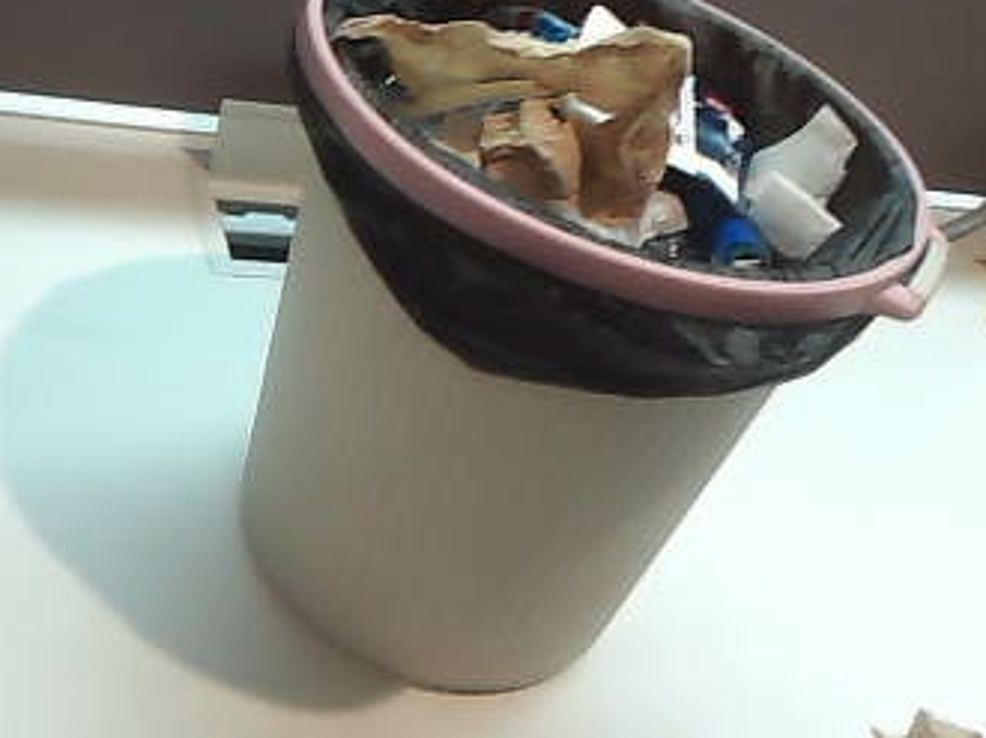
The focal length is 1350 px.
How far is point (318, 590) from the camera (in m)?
0.590
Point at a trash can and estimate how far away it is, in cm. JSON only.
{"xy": [503, 398], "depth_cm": 48.2}
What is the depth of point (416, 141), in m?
0.451
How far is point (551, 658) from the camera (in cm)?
59.9
